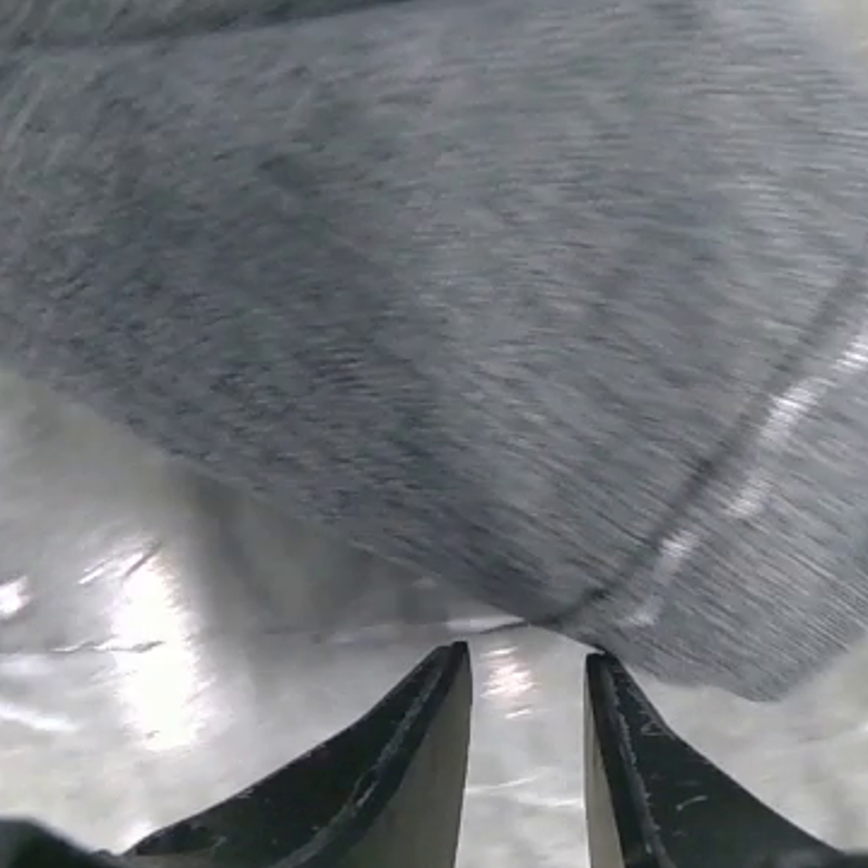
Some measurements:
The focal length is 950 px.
fingertip-to-cloth located at (519,292) lateral offset - Left by 0.1 centimeters
forward reach from fingertips to the cloth located at (519,292) - 3.7 centimeters
